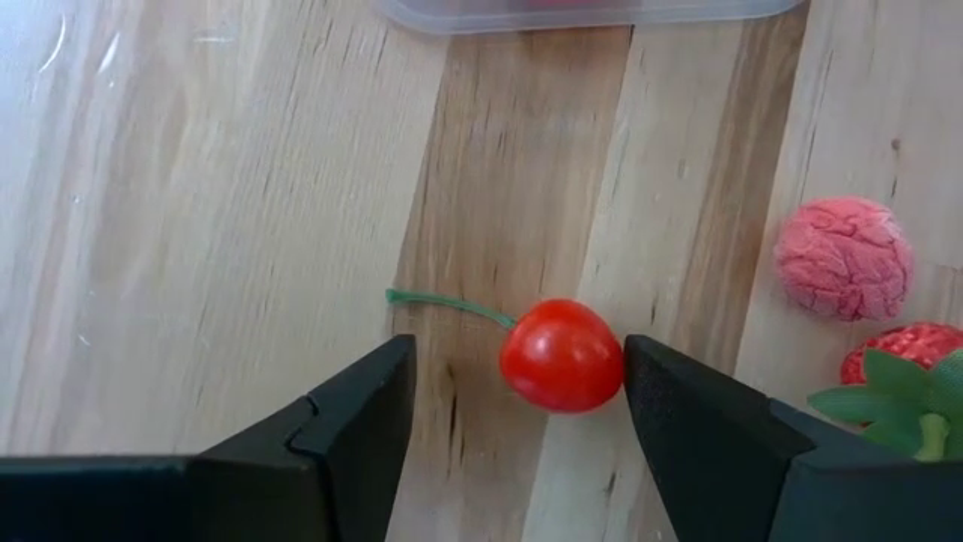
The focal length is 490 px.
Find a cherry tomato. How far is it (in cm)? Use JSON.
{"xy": [560, 359], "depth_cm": 10.0}
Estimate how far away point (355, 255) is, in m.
0.114
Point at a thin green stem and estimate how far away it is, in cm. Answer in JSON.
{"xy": [396, 295], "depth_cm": 11.4}
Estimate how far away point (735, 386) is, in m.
0.080
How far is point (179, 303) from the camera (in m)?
0.112
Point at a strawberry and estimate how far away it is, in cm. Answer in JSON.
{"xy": [924, 341], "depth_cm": 10.2}
